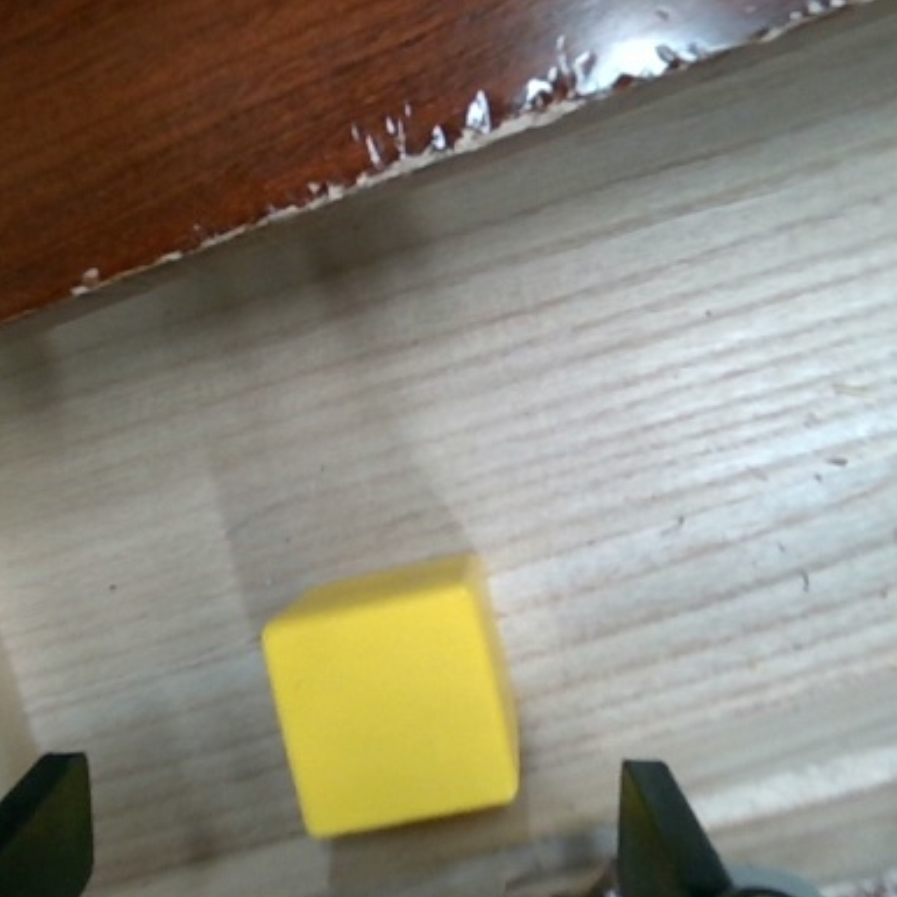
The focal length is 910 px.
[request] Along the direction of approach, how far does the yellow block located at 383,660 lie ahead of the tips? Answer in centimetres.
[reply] 3.3 cm.
